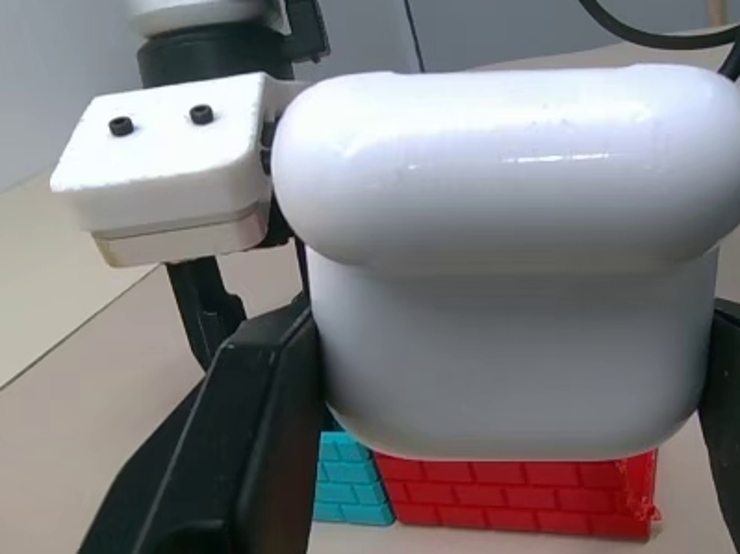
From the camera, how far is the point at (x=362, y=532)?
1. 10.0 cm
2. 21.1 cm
2
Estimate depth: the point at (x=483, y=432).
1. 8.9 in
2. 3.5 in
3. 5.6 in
2
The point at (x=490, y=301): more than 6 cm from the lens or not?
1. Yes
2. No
1
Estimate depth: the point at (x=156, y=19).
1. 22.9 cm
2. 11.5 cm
1
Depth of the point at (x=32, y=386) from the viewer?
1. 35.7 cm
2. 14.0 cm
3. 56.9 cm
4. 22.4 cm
1
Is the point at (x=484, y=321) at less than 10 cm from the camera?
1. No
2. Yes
2
